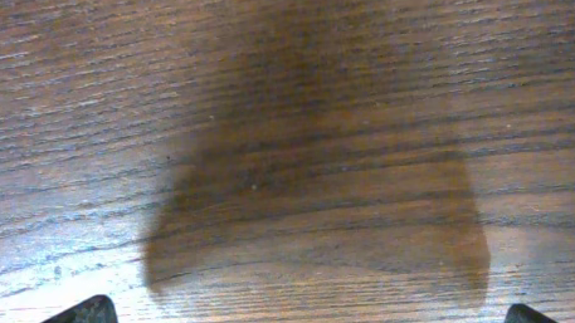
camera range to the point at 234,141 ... 9.3 centimetres
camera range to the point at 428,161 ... 9.1 centimetres
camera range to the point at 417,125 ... 8.9 centimetres
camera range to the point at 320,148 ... 9.2 centimetres
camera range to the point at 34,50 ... 9.2 centimetres
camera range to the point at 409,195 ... 9.3 centimetres
